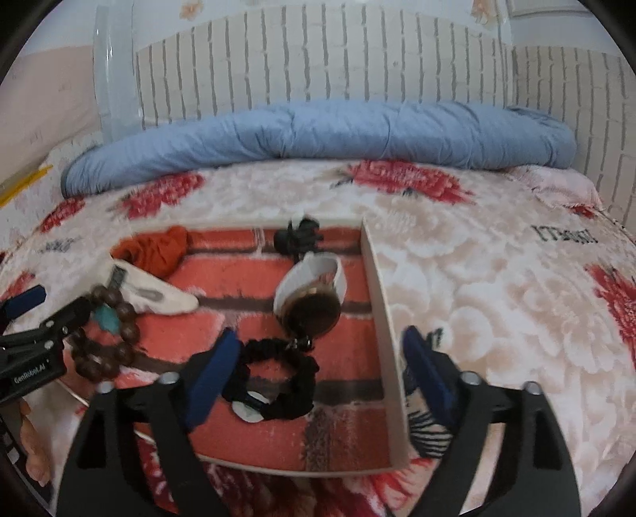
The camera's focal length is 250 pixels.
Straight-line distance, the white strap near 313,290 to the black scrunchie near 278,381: 68 millimeters.
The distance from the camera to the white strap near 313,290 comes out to 164 millimeters.
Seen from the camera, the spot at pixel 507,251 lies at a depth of 253 millimeters.
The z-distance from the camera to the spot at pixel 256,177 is 492 millimeters.
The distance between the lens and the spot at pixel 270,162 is 579 millimeters.
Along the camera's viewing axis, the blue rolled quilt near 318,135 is 547 millimeters out.
